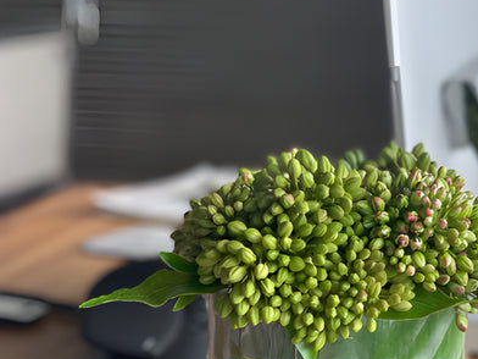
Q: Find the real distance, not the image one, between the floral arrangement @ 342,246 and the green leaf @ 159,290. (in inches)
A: approx. 3.0 inches
